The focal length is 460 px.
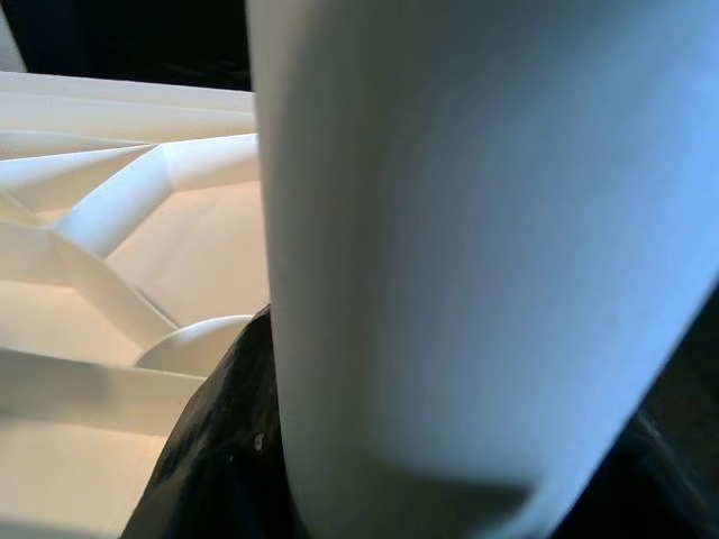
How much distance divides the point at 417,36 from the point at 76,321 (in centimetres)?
19.0

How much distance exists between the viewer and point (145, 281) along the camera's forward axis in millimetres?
203

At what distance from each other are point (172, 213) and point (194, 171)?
4.5 centimetres

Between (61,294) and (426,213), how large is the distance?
20.4cm

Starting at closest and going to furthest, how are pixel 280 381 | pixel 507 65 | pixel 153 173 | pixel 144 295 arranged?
1. pixel 507 65
2. pixel 280 381
3. pixel 144 295
4. pixel 153 173

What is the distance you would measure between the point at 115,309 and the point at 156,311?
2.1 cm

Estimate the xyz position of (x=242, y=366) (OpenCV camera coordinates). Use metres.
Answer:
(-0.017, 0.015, 0.066)

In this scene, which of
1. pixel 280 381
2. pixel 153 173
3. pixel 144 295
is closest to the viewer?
pixel 280 381

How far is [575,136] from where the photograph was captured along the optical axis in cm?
4.2

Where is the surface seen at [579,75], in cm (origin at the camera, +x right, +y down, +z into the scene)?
(1.9, -1.7, 4.0)

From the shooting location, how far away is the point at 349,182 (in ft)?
0.152

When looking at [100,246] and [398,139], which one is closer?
[398,139]

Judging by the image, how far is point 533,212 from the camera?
4.5 centimetres

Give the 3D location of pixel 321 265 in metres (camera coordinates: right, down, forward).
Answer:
(-0.004, 0.000, 0.052)

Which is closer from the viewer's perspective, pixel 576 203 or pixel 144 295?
pixel 576 203

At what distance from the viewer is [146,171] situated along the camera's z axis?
0.920 feet

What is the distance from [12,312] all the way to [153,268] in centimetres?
5.6

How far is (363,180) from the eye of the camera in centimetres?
4.6

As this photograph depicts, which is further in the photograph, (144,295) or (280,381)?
(144,295)

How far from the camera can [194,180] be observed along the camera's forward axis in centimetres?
29.6

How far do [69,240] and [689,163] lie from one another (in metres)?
0.246

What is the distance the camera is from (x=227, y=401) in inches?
2.43

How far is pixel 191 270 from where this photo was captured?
0.215 meters
